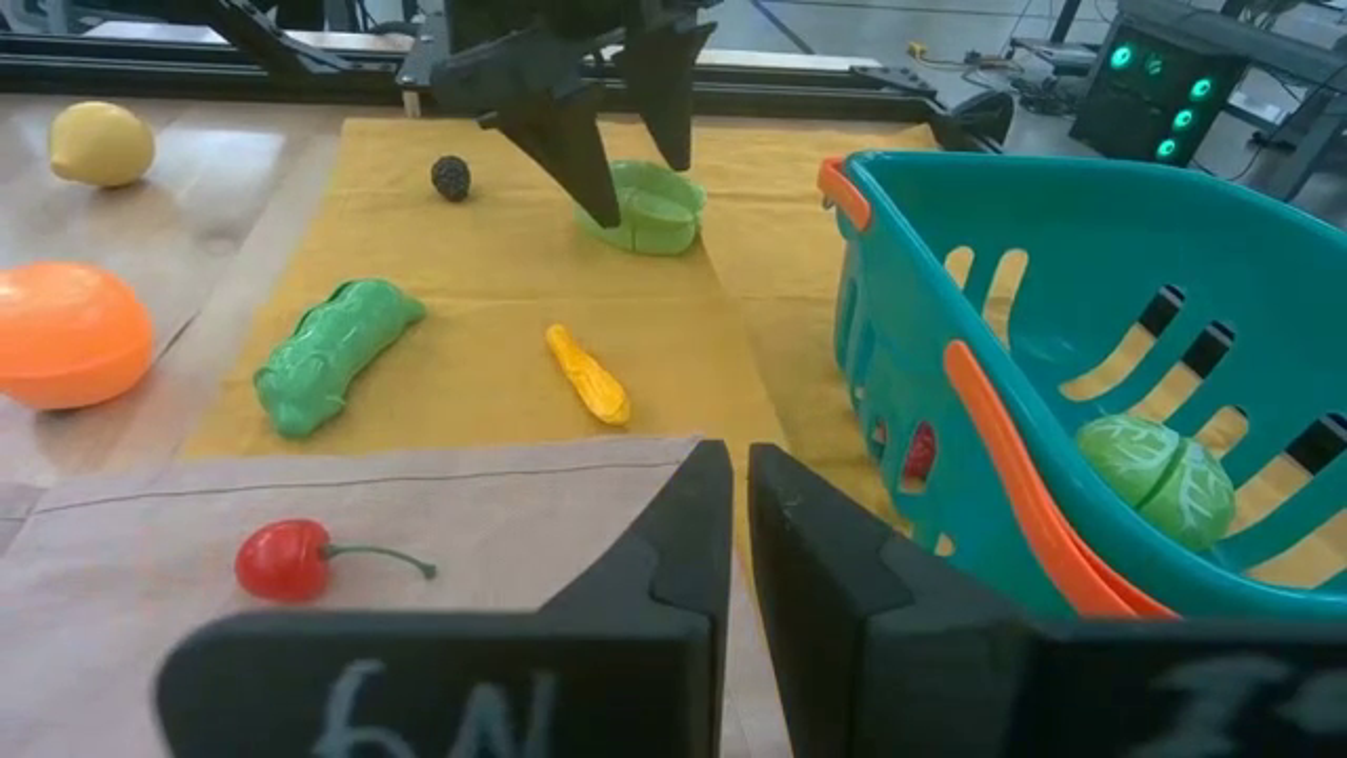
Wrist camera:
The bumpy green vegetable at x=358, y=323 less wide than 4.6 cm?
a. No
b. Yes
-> b.
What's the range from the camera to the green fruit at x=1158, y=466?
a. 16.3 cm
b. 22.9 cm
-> b.
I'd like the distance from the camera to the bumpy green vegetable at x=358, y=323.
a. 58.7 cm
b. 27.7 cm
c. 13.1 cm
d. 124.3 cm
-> b.
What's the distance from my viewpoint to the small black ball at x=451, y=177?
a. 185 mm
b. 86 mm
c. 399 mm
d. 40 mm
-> c.
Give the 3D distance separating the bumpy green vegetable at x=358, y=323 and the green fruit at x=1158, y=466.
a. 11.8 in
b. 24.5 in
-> a.
